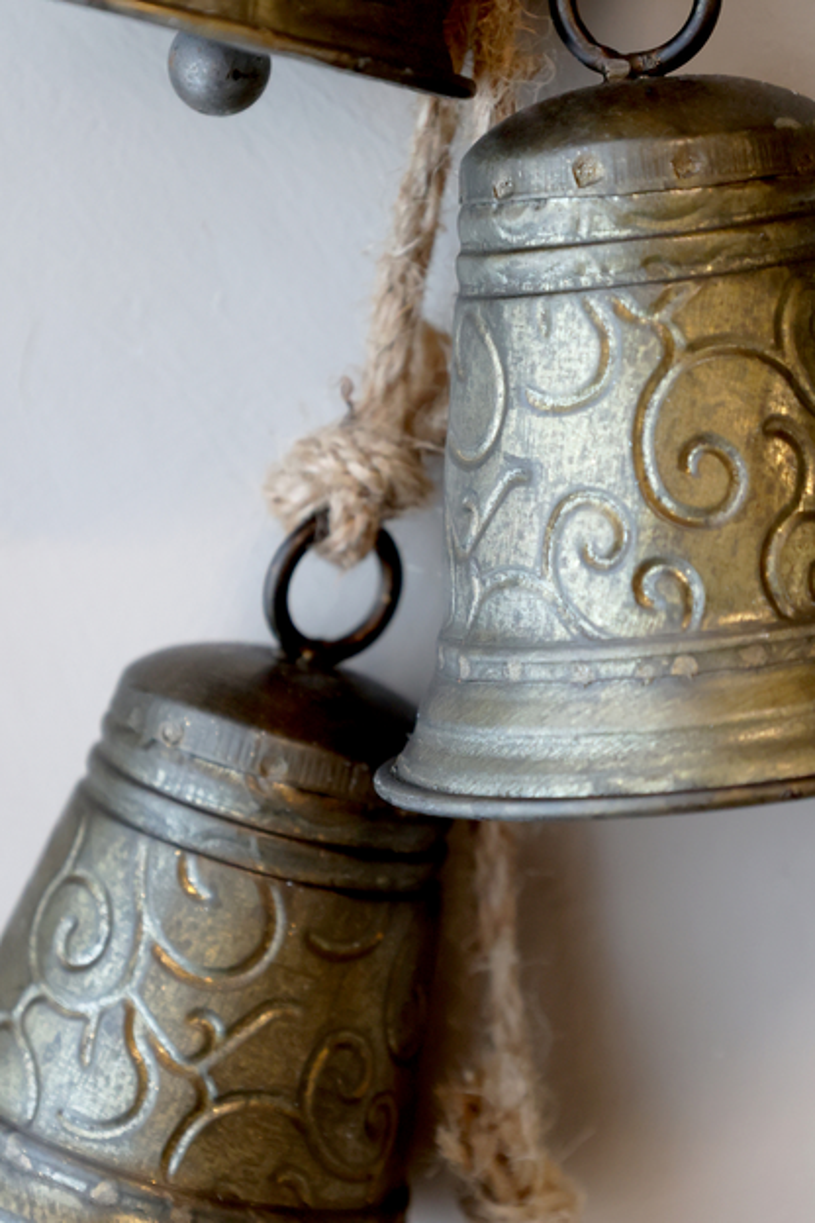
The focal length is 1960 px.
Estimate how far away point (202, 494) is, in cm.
37.4
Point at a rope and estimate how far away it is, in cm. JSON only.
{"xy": [392, 381], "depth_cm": 34.4}
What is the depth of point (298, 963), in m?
0.319
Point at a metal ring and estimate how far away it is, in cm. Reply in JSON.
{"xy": [285, 581], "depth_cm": 34.4}
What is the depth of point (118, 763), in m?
0.326
